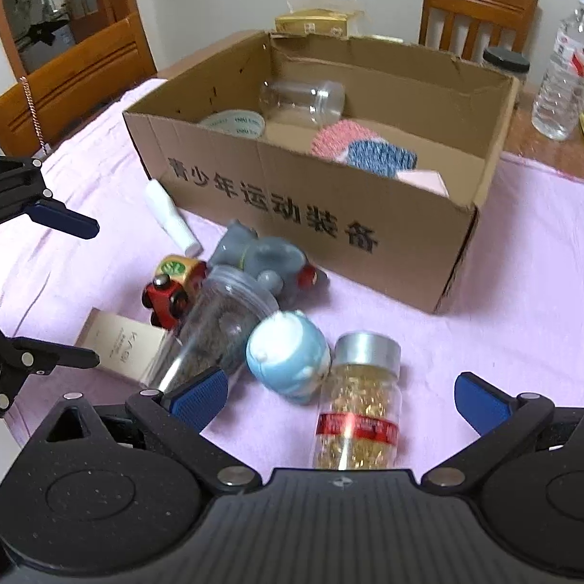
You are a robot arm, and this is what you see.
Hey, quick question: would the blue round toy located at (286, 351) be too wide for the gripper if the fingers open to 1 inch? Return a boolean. true
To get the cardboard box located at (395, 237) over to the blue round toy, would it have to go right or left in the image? left
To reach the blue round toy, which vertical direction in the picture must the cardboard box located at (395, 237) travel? down
